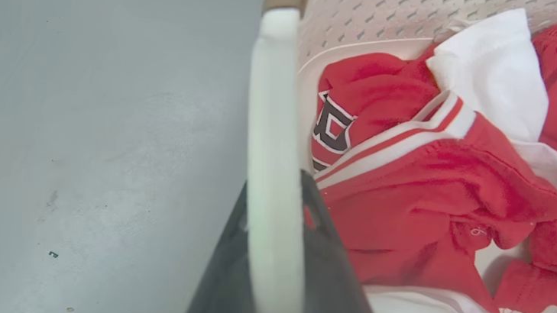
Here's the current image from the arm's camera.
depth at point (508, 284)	25 centimeters
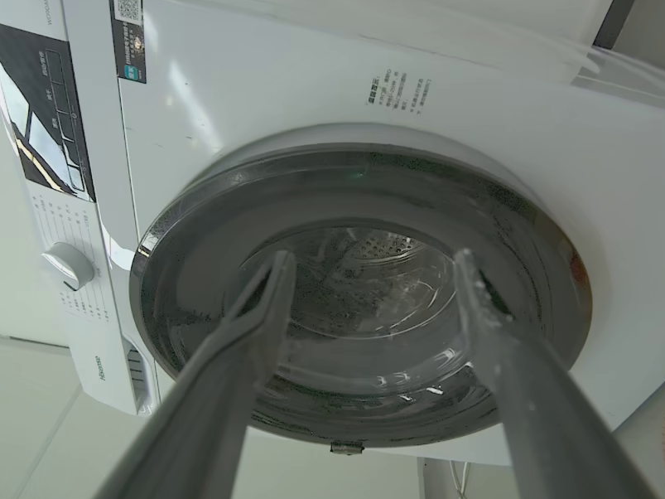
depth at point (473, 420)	54 centimeters
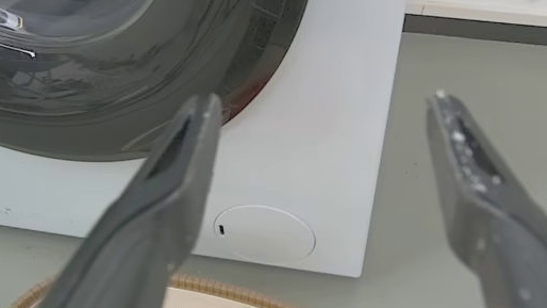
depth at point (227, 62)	38 centimeters
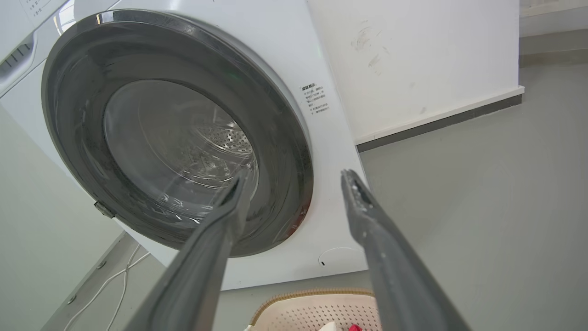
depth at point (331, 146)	39 centimeters
